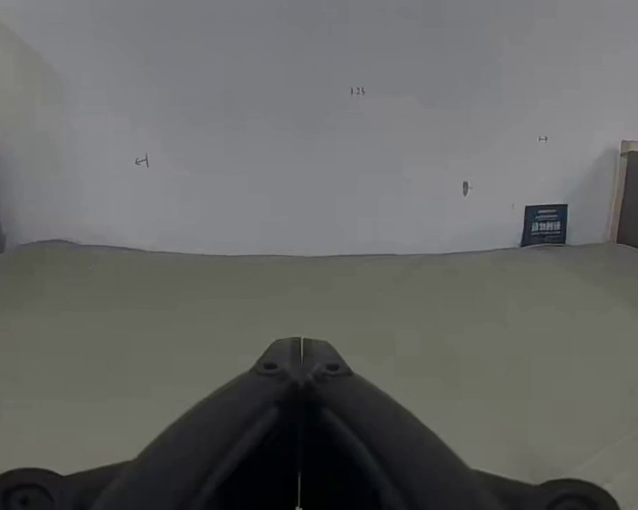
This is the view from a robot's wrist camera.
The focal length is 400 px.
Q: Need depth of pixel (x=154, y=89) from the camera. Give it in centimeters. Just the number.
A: 101.0
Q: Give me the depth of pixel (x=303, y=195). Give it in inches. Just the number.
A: 44.6
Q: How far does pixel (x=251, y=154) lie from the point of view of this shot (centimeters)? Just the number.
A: 108.7
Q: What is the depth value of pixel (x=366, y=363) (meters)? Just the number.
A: 0.655
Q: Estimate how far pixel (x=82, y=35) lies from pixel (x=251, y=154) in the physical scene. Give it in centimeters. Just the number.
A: 66.4
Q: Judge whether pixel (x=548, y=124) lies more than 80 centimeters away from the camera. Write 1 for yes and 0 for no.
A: 1
